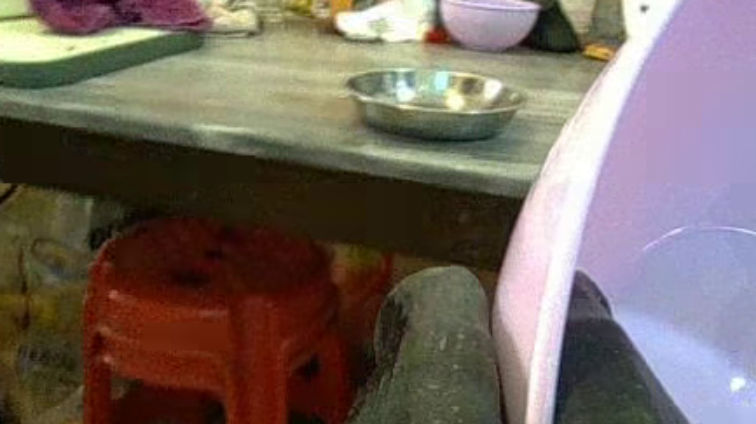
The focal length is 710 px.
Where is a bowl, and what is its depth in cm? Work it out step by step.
Pixel: (482, 21)
Opposite edges: (444, 19), (533, 26)
Size in pixels = √((533 - 444)² + (26 - 19)²) = 89 px
Actual size ≈ 12.1 cm
Distance = focal length × actual size / size in pixels = 710 × 12.1 / 89 = 96.5 cm
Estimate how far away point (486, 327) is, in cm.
7.7
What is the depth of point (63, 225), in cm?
121.0
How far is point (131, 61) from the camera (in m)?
0.738
